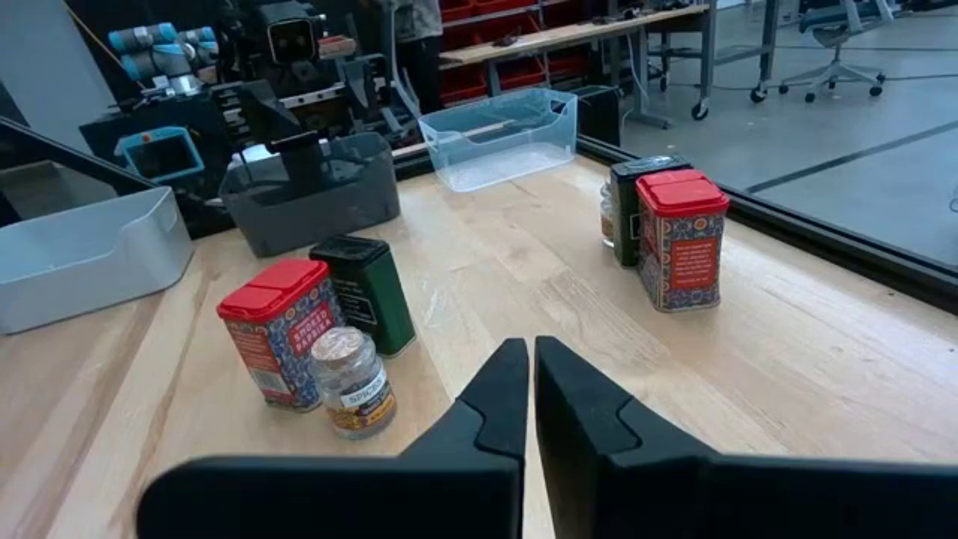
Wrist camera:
> Tell me how far the end effector's fingertips are from the jar at pixel column 348, row 364. Use millimetres. Digits only.
186
> Give the distance from the end effector fingertips to the dark green pepper tin at pixel column 357, row 256. Use millimetres. Digits only.
232
